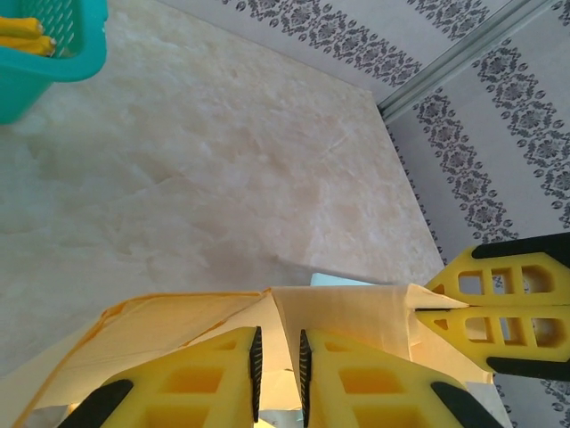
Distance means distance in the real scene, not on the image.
> Measure point 547,81 to point 515,275, straight line. Roughly is fine.
around 61 centimetres
> I'm wondering how far point 313,406 is from point 12,118. Roughly is fine.
around 29 centimetres
> Is point 313,406 or point 515,275 the nearer one?
point 313,406
> Relative to the camera, is point 166,244 farther off than point 547,81? Answer yes or no.
no
> Guess how far point 12,118 is from the lens. Roughly is fine.
around 25 centimetres
> Checking: how far is point 336,345 from my camera right now? Roughly is fine.
around 8 centimetres
> how far is point 166,244 from point 336,345 in real life
Roughly is fine.
around 25 centimetres
